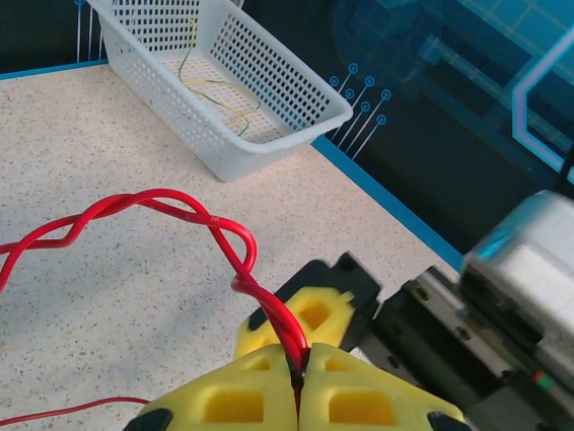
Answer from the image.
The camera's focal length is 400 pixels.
Estimate how far from the lens the point at (270, 206) is.
22.0 inches
What's farther from the viewpoint: the point at (420, 421) or the point at (323, 189)?
The point at (323, 189)
Identify whichever of the point at (134, 321) and the point at (544, 146) lies farther from the camera.
The point at (544, 146)
When you look at this picture and think about how far things are from the camera, which would you say is nearer, the point at (240, 133) or the point at (149, 69)?
The point at (149, 69)
What is the true 3D distance from the point at (270, 206) to the point at (323, 189)?
4.6 inches
